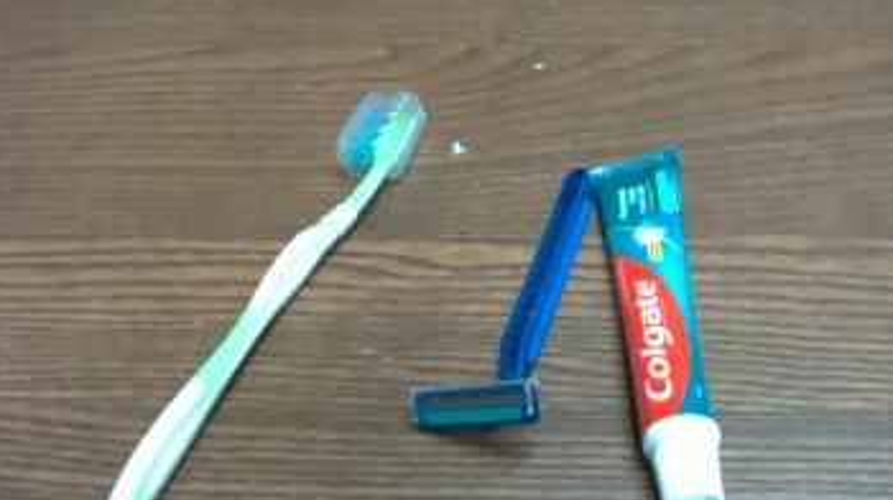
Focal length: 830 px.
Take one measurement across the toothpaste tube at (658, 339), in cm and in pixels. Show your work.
Physical size ~ 2.2 cm
Edge pixels: (625, 345), (698, 332)
Size in the image = sqrt((698 - 625)**2 + (345 - 332)**2) = 74 px
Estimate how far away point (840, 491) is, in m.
0.233
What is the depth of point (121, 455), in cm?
24.2
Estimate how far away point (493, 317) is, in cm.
27.3
